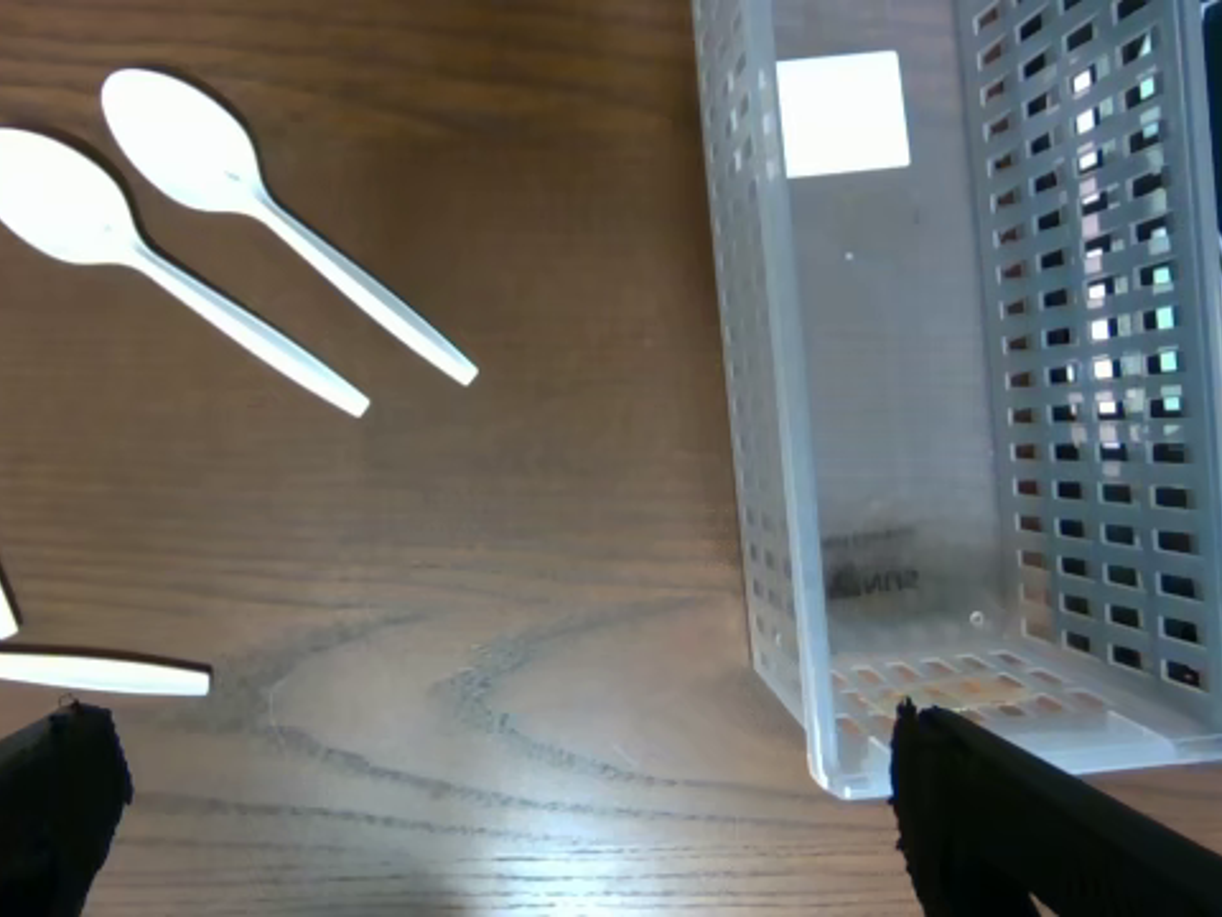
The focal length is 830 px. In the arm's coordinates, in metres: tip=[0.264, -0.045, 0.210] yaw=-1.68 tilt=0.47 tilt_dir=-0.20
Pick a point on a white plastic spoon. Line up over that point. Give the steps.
White plastic spoon: pixel (52, 194)
Where the gripper would land: (466, 552)
Error right in the image ~ -0.155 m
Error up in the image ~ 0.132 m
Image right, in the arm's axes = (cos(yaw), sin(yaw)) = (cos(-1.68), sin(-1.68)) = (-0.109, -0.994)
Image up, in the arm's axes = (-sin(yaw), cos(yaw)) = (0.994, -0.109)
Move = error right * image right + error up * image up = -0.155 * (-0.109, -0.994) + 0.132 * (0.994, -0.109) = (0.148, 0.140) m
Target = tip + move = (0.264, -0.045) + (0.148, 0.140) = (0.412, 0.095) m
Distance to move = sqrt(0.148**2 + 0.140**2) = 0.204 m
Lined up to begin with (within 0.02 m)? 0.204 >= 0.02, so no
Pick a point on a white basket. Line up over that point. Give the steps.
White basket: pixel (968, 294)
Where the gripper would land: (466, 552)
Error right in the image ~ 0.194 m
Error up in the image ~ 0.102 m
Image right, in the arm's axes = (cos(yaw), sin(yaw)) = (cos(-1.68), sin(-1.68)) = (-0.109, -0.994)
Image up, in the arm's axes = (-sin(yaw), cos(yaw)) = (0.994, -0.109)
Move = error right * image right + error up * image up = 0.194 * (-0.109, -0.994) + 0.102 * (0.994, -0.109) = (0.080, -0.204) m
Target = tip + move = (0.264, -0.045) + (0.080, -0.204) = (0.344, -0.249) m
Distance to move = sqrt(0.080**2 + (-0.204)**2) = 0.219 m
Lined up to begin with (within 0.02 m)? 0.219 >= 0.02, so no
